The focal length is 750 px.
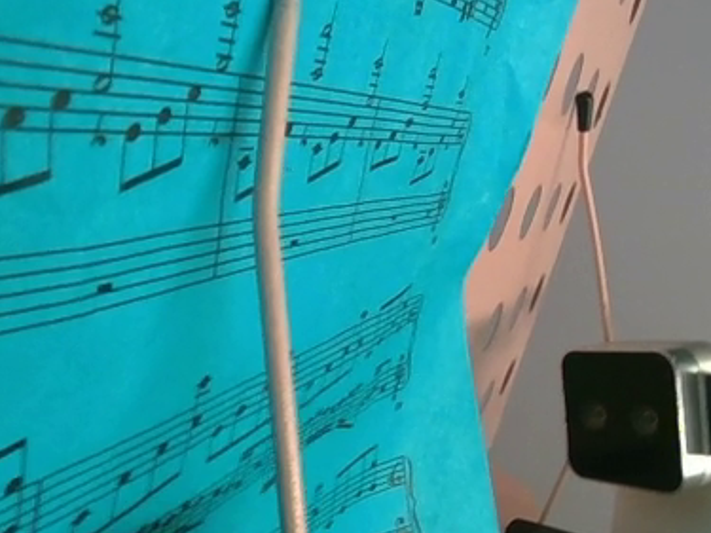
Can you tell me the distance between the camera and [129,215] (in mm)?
75

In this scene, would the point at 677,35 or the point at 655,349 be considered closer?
the point at 655,349

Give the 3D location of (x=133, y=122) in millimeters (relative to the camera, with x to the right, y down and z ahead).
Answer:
(-21, -14, 72)

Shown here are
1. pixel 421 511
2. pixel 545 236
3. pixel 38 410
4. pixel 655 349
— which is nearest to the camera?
pixel 38 410

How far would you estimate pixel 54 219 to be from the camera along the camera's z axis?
66mm

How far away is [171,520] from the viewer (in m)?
0.10

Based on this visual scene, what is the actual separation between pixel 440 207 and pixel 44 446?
112 millimetres

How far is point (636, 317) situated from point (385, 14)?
0.70 m

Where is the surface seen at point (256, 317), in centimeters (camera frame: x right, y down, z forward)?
(-1.4, 0.7, 10.7)

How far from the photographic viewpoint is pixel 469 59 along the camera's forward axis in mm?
153

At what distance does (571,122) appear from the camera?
0.900 feet

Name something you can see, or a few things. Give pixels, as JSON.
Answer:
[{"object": "upright retainer wire", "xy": [277, 251]}]

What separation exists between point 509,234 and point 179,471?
0.537 ft

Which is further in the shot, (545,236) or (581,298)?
(581,298)

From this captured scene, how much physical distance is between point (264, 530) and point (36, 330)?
0.269ft

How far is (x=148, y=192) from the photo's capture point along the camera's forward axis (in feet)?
0.25

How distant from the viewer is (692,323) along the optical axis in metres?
0.74

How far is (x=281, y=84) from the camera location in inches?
3.42
